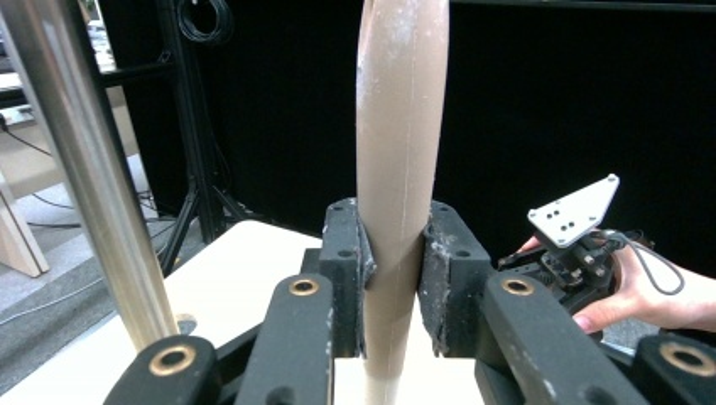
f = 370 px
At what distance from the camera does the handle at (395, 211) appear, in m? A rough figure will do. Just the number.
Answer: 0.1
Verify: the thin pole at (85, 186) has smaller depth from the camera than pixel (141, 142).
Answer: Yes.
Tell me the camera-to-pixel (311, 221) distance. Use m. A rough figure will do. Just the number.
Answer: 1.5
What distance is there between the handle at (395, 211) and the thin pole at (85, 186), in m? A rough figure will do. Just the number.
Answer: 0.1
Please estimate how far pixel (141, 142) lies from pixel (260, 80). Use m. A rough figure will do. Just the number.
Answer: 0.5
